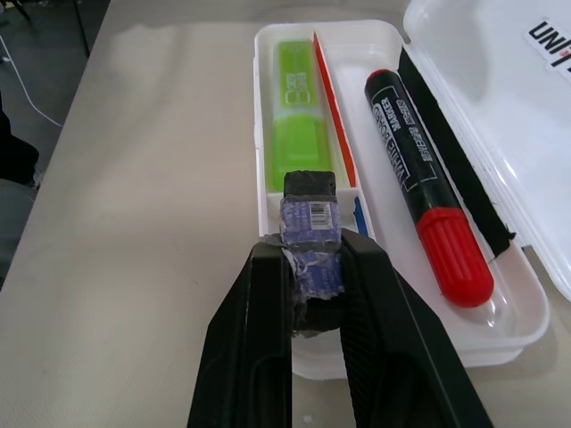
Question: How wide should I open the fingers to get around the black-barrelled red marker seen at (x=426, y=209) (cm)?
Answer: About 1.9 cm across.

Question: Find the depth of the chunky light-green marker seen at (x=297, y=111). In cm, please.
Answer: That's 17.5 cm.

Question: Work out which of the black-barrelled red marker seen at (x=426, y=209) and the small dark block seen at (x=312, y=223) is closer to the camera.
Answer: The small dark block, by the look of it.

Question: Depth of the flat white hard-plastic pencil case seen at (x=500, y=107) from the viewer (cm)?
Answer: Depth: 16.9 cm.

